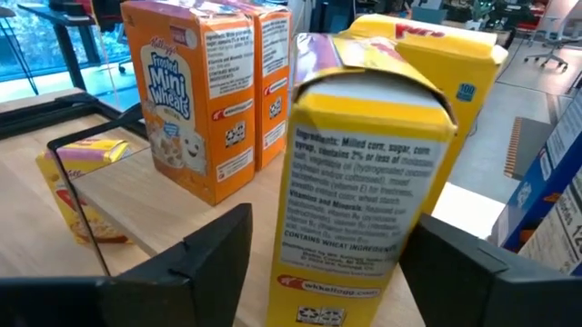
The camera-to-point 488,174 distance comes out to 217.9 centimetres.
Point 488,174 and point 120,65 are 371.1 centimetres apart.
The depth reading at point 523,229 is 15.6 centimetres.
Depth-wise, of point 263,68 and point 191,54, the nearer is point 191,54.
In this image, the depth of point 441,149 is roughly 6.6 centimetres.
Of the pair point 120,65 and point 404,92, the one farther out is point 120,65.
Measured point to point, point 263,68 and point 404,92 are 14.8 centimetres apart.
